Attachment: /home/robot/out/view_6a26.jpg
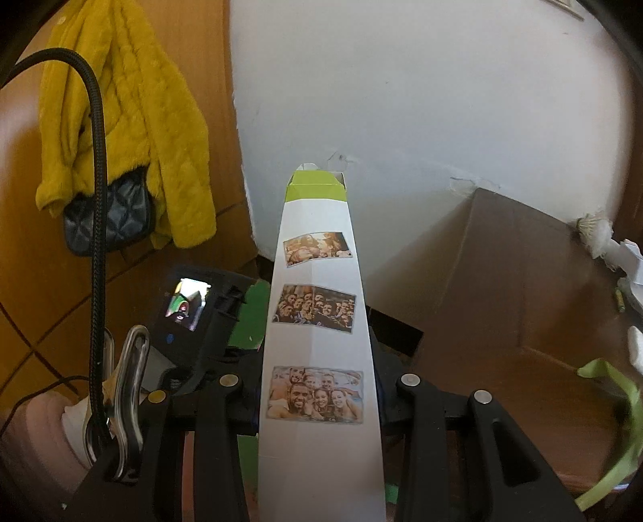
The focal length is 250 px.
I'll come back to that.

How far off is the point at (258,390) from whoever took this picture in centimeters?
Roughly 7.6 cm.
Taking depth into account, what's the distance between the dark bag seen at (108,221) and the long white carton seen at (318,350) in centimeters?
Roughly 49.7 cm.
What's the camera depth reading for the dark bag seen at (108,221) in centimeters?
Roughly 34.4 cm.
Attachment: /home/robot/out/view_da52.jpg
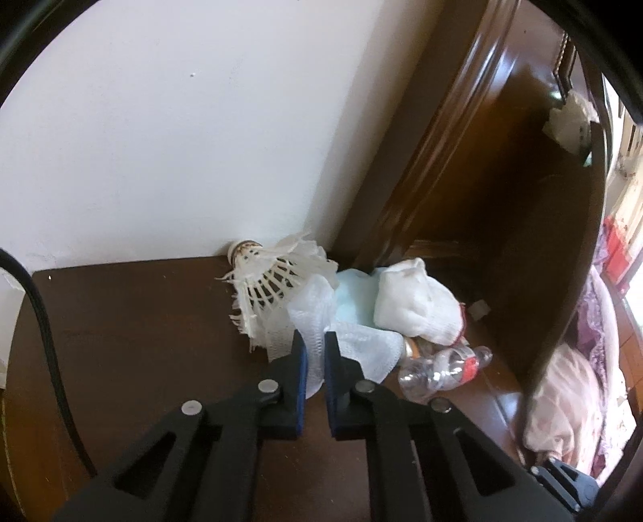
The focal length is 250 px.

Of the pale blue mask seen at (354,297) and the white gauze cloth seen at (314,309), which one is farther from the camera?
The pale blue mask.
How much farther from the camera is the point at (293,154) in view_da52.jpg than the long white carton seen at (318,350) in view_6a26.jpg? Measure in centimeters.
6.4 cm.
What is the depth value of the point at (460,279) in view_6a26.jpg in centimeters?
Roughly 17.0 cm.
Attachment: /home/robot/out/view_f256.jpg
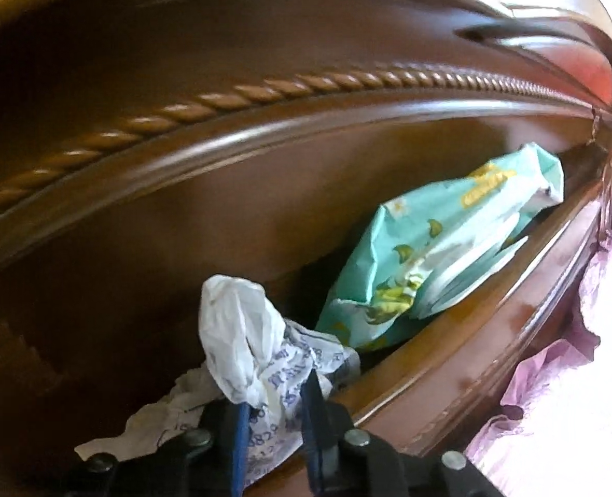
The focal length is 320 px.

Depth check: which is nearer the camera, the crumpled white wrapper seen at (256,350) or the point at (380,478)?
The point at (380,478).
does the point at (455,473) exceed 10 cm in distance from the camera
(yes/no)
No.
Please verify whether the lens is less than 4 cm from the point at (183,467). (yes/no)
No.
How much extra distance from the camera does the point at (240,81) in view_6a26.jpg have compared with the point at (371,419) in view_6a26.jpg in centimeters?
Roughly 44.6 cm.
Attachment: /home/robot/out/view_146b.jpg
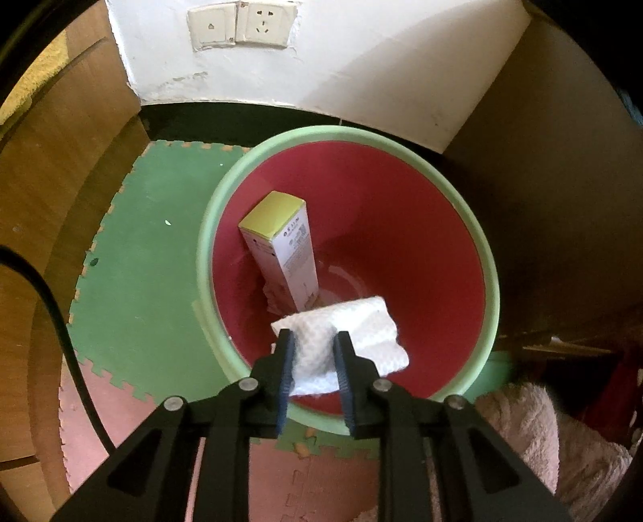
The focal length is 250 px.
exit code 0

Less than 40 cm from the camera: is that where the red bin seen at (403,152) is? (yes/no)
Yes.
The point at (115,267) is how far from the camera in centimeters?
Roughly 37.9 cm.
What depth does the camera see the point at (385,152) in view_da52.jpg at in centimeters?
Roughly 15.4 cm.
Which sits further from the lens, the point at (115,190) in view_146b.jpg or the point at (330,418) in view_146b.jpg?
The point at (115,190) in view_146b.jpg.
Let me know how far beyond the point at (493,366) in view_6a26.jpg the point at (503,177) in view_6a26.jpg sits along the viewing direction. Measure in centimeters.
Roughly 20.5 cm.
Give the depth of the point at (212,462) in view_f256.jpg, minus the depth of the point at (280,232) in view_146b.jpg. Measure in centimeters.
-13.2 cm.
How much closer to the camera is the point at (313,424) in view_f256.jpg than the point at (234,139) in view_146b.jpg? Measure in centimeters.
38.7 cm.
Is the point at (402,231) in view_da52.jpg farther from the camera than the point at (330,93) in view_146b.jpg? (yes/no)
No.
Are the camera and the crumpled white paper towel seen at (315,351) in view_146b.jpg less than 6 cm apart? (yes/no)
No.
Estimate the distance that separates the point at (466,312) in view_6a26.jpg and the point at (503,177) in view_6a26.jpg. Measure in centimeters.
Roughly 32.5 cm.
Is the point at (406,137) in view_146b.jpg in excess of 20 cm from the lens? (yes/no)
Yes.
